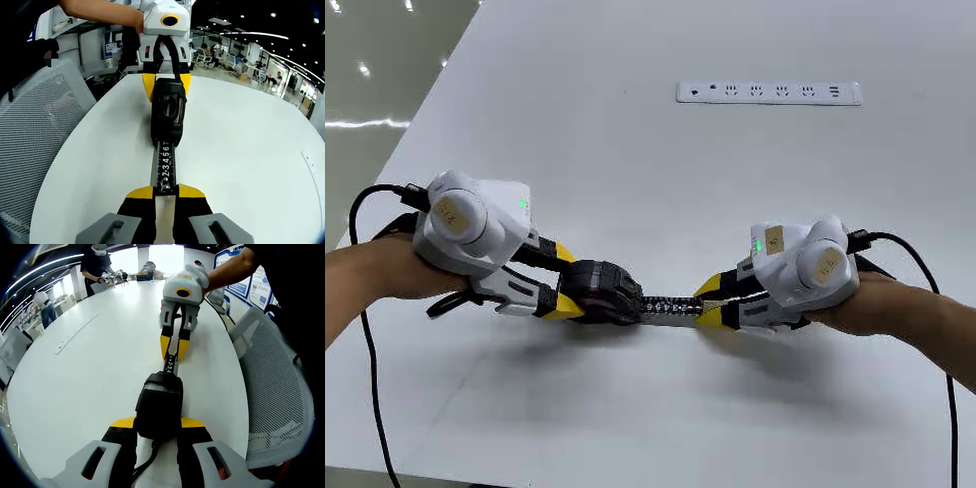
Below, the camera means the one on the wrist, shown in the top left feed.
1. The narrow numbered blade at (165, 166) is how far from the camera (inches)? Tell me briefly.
The camera is separated from the narrow numbered blade at (165, 166) by 5.3 inches.
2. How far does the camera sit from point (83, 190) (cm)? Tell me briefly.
The z-distance from the camera to point (83, 190) is 11.0 centimetres.
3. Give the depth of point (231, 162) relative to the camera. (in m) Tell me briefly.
Looking through the camera, point (231, 162) is about 0.155 metres away.
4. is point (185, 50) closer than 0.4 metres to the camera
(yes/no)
yes
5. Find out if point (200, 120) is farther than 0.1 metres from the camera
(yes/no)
yes
